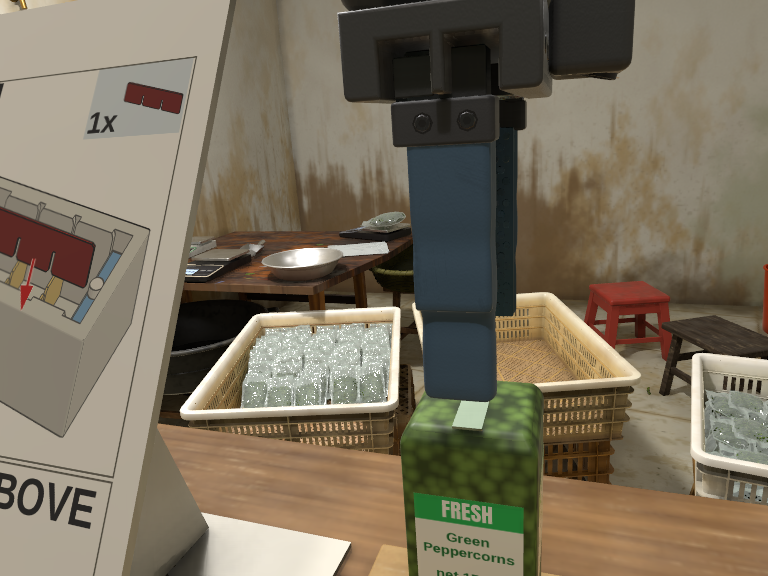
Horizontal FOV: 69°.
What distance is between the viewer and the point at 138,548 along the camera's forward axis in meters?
0.265

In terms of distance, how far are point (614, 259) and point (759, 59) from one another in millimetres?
1124

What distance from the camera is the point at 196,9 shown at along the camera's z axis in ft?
0.612

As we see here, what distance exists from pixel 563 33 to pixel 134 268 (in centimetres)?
14.0

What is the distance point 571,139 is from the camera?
2.958 m

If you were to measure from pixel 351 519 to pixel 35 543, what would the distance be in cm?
18.9

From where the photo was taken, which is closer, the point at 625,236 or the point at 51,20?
the point at 51,20

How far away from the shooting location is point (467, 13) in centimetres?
12.1

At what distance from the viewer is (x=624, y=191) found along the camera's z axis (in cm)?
294.7

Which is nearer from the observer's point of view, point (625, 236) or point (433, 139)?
point (433, 139)

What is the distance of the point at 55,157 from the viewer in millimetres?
192

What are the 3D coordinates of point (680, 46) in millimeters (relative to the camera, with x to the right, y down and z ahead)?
(1420, -1157, 2685)

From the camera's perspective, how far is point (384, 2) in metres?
0.127

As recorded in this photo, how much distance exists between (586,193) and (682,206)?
0.473m

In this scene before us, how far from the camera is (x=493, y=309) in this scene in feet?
0.503

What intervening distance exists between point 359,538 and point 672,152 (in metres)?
3.029

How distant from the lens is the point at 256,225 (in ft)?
10.272

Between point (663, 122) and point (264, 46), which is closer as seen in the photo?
point (663, 122)

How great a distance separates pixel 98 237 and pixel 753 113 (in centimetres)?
320.7

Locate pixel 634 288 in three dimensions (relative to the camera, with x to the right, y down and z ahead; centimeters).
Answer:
(108.2, 0.2, 242.2)

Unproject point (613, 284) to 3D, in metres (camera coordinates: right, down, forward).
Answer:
(1.022, -0.016, 2.496)

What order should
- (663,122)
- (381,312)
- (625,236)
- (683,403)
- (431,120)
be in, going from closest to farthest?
(431,120) < (381,312) < (683,403) < (663,122) < (625,236)

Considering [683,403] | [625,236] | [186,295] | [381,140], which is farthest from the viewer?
[381,140]
